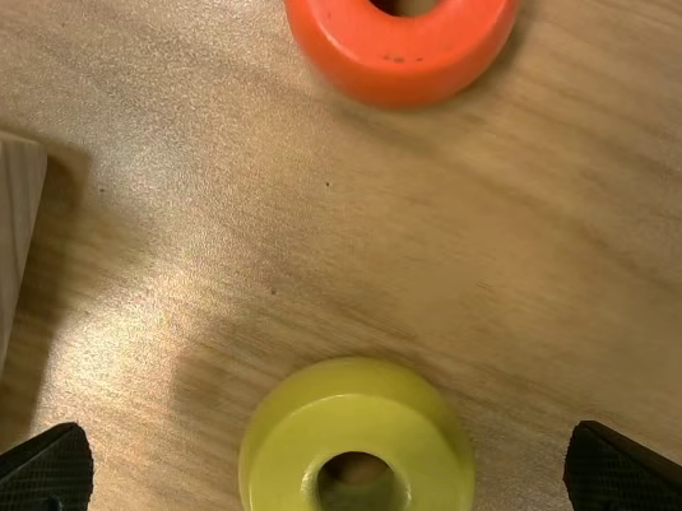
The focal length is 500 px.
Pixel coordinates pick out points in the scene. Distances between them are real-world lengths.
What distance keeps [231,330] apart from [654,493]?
84 millimetres

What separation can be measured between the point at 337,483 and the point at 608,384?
0.065m

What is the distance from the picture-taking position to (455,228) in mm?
109

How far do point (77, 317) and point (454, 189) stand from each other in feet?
0.301

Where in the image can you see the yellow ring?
[358, 465]

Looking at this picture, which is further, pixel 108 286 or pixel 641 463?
pixel 108 286

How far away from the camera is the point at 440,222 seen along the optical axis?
0.359ft

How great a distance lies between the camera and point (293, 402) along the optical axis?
0.313 ft

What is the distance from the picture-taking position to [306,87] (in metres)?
0.107

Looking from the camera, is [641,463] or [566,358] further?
[566,358]

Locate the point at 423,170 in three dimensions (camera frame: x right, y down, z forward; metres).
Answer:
(0.018, -0.018, 0.108)

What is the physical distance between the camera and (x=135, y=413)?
4.55 inches

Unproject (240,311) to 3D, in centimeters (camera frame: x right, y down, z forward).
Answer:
(-2.3, 1.3, 11.3)

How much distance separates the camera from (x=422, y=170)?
0.108 meters

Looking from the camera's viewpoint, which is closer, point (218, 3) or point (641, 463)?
point (641, 463)

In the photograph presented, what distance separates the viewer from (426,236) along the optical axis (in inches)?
4.32

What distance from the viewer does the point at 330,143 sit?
4.27 inches

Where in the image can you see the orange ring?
(403, 32)
